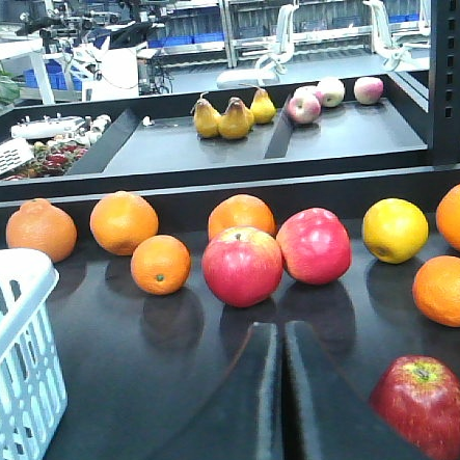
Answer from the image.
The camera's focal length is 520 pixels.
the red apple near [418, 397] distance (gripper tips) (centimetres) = 27.4
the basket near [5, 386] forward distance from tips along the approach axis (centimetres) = 19.8
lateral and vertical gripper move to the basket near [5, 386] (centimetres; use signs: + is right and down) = (-18.6, 15.7)
